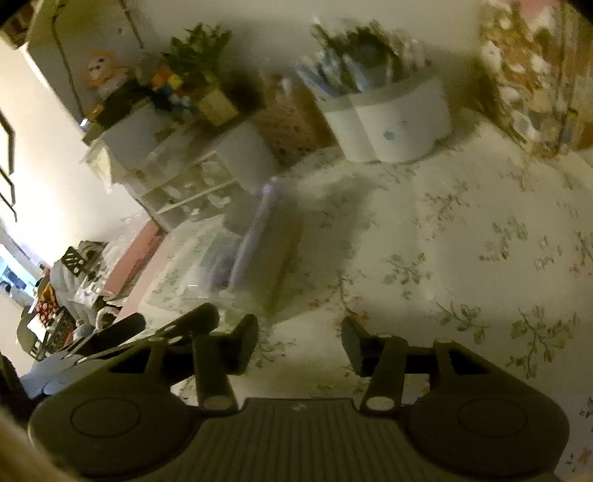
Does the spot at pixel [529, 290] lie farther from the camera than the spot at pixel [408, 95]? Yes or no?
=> No.
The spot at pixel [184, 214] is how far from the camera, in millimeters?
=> 468 mm.
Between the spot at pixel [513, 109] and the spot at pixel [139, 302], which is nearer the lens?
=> The spot at pixel [513, 109].
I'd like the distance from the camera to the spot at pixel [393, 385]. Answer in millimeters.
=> 61 mm.
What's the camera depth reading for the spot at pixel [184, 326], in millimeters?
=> 144 mm.
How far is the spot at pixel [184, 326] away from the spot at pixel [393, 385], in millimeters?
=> 121 mm.
